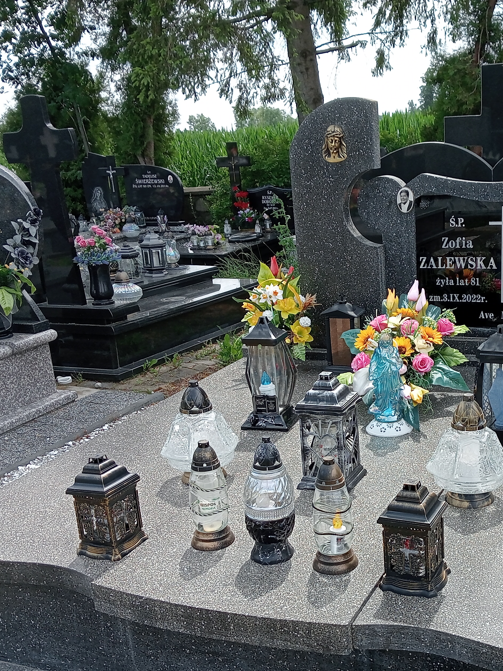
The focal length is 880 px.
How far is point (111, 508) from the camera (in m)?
2.249
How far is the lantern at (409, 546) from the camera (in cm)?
192.7
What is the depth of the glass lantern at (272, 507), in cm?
223.3
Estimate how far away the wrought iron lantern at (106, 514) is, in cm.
231.5
